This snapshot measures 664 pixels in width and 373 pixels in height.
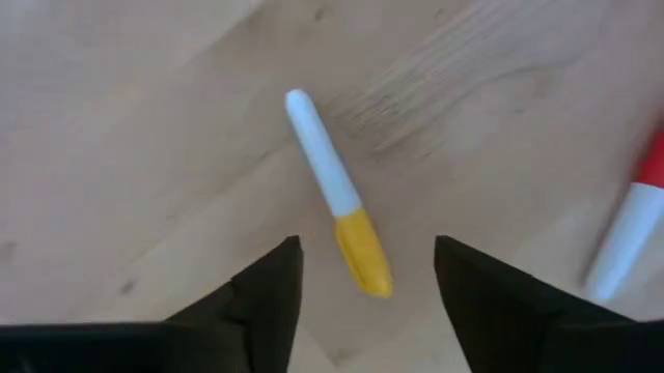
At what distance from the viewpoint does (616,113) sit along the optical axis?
13.7 cm

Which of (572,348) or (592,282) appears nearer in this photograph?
(572,348)

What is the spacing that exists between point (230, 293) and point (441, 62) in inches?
4.55

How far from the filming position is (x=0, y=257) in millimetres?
142

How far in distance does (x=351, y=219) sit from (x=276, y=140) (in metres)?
0.044

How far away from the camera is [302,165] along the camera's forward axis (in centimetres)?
13.8

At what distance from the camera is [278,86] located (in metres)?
0.133

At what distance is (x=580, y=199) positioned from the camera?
0.143 meters

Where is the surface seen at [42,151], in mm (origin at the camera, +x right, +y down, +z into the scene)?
(-119, -16, 135)

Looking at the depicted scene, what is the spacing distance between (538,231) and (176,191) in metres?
0.155

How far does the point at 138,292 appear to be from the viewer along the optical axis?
0.145m

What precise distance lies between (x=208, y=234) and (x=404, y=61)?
0.352 ft

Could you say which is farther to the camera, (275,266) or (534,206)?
(534,206)

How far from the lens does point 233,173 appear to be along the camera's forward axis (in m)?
0.138

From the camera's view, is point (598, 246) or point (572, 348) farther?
point (598, 246)

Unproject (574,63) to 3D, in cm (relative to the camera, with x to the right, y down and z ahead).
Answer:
(9.7, -5.1, 13.4)

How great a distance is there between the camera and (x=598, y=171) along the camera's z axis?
0.463 ft

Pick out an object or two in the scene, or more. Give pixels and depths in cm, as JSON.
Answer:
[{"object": "yellow marker", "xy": [337, 194], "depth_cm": 13.2}]
